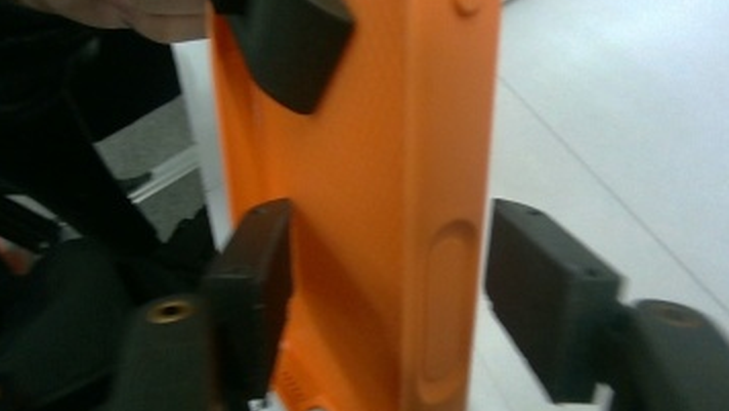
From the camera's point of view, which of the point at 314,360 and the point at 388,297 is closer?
the point at 388,297

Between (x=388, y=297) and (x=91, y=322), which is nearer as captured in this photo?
(x=388, y=297)

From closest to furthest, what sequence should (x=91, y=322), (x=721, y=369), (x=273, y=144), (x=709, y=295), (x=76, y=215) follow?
(x=721, y=369)
(x=273, y=144)
(x=709, y=295)
(x=91, y=322)
(x=76, y=215)

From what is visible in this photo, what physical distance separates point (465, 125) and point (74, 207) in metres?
0.425

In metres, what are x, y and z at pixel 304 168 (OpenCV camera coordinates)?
(-0.011, -0.007, 0.080)

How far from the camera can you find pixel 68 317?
0.255 meters

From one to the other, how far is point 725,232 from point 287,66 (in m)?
0.208

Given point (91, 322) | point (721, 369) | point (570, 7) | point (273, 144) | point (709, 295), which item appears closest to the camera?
point (721, 369)

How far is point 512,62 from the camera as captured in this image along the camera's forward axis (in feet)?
0.896

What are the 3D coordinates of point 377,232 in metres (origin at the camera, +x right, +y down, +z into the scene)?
(0.002, 0.004, 0.066)

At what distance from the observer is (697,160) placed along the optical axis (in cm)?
20.9

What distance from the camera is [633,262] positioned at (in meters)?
0.195

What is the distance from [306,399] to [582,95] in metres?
0.219

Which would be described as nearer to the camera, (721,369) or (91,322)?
(721,369)

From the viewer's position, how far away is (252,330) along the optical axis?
7.7 centimetres

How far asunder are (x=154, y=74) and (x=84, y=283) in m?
0.937

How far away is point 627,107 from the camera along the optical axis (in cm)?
23.4

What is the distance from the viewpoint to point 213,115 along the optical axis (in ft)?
1.108

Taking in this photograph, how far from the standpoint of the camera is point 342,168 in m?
0.069

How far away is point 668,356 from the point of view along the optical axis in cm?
6.4

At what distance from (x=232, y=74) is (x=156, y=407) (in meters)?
0.065

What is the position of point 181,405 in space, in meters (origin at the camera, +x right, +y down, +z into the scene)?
(-0.025, 0.027, 0.059)
